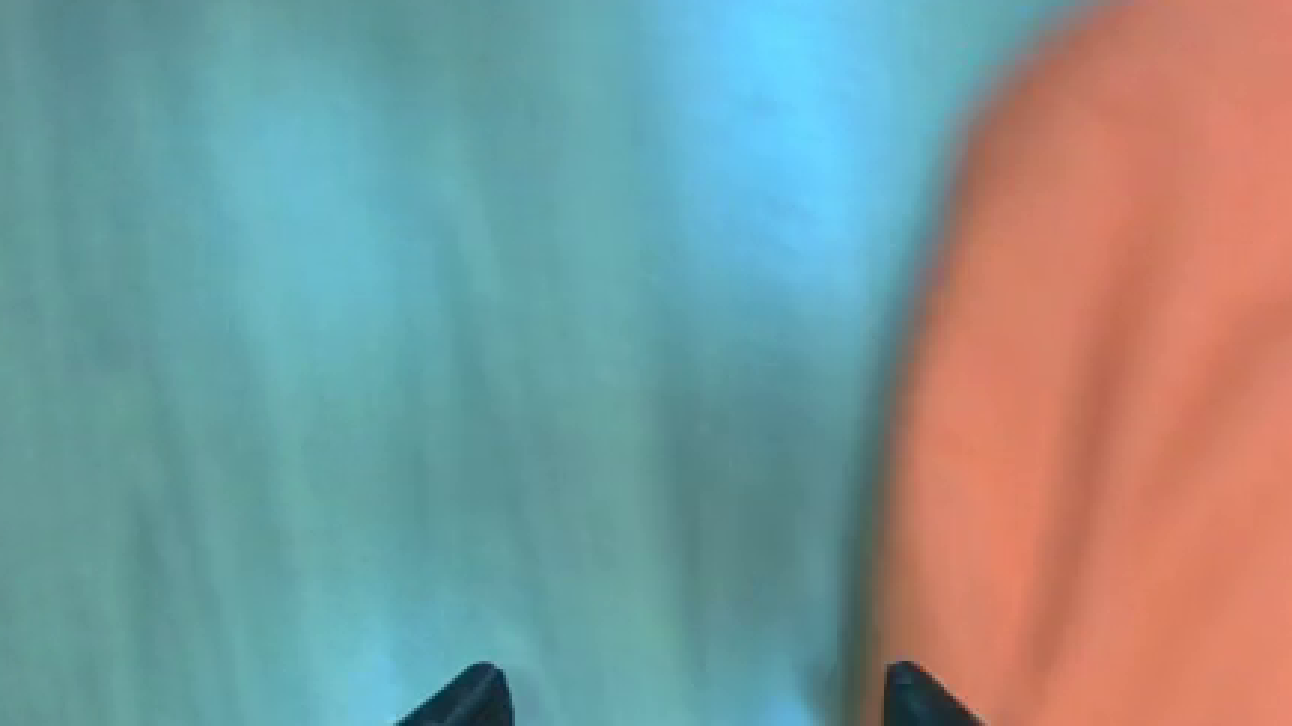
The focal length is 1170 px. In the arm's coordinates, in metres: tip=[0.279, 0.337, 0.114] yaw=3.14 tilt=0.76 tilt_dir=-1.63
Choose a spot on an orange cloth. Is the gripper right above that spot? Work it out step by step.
Orange cloth: pixel (1287, 477)
Spot straight below the gripper: (682, 578)
Error right in the picture ≈ 0.130 m
Error up in the picture ≈ 0.019 m
Picture right, in the arm's axes = (cos(yaw), sin(yaw)) = (cos(3.14), sin(3.14)) = (-1.000, 0.002)
Picture up, in the arm's axes = (-sin(yaw), cos(yaw)) = (-0.002, -1.000)
Move = error right × picture right + error up × picture up = 0.130 × (-1.000, 0.002) + 0.019 × (-0.002, -1.000) = (-0.130, -0.019) m
New position = tip + move = (0.279, 0.337) + (-0.130, -0.019) = (0.149, 0.318) m
Length of the move = √((-0.130)² + (-0.019)²) = 0.131 m
Lined up (within 0.02 m)? 0.131 ≥ 0.02, so no
